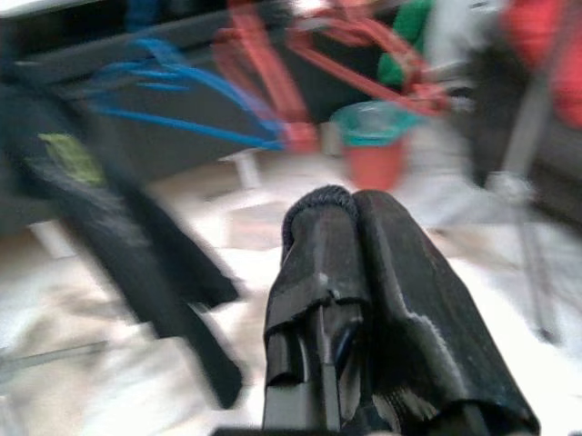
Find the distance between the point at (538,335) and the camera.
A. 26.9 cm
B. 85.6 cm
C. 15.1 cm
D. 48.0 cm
B
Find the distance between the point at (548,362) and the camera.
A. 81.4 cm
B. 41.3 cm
A
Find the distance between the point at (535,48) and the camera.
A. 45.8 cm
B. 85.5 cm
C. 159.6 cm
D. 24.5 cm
B
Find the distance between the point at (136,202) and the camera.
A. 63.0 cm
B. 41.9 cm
B
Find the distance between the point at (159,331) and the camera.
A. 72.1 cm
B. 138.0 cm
A
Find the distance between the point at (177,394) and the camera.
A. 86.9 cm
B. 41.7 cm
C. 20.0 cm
A
